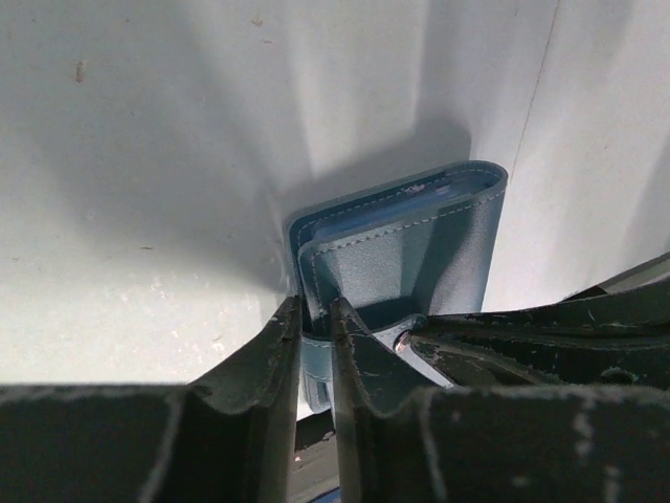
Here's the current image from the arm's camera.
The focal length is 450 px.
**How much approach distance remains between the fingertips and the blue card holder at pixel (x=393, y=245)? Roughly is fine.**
1 cm

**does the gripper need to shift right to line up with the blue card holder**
yep

